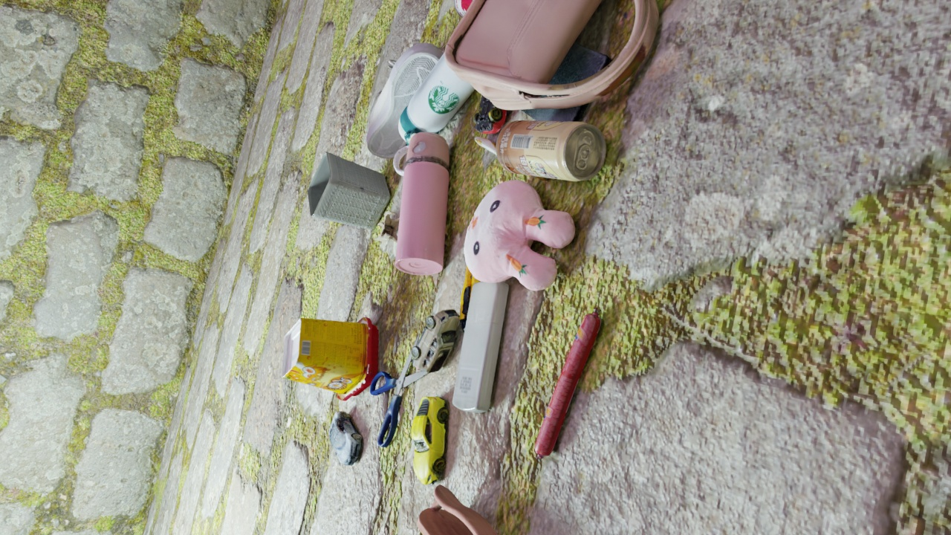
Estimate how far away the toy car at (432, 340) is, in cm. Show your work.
Opposite edges: (452, 309), (421, 371)
Physical size ≈ 8.6 cm
Size in the image = √((452 − 421)² + (371 − 309)²) = 69 px
Focal length ≈ 680 px
Distance = focal length × physical size / size in the image = 680 × 8.6 / 69 = 84.8 cm
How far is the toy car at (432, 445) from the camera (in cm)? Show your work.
Opposite edges: (431, 396), (426, 484)
Physical size ≈ 10.7 cm
Size in the image = √((431 − 426)² + (484 − 396)²) = 88 px
Distance = focal length × physical size / size in the image = 680 × 10.7 / 88 = 82.7 cm
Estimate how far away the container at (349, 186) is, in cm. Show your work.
Opposite edges: (311, 180), (384, 209)
Physical size ≈ 13.5 cm
Size in the image = √((384 − 311)² + (209 − 180)²) = 79 px
Distance = focal length × physical size / size in the image = 680 × 13.5 / 79 = 116.2 cm
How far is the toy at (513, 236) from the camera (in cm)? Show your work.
Opposite edges: (527, 183), (481, 282)
Physical size ≈ 11.9 cm
Size in the image = √((527 − 481)² + (282 − 183)²) = 109 px
Distance = focal length × physical size / size in the image = 680 × 11.9 / 109 = 74.2 cm
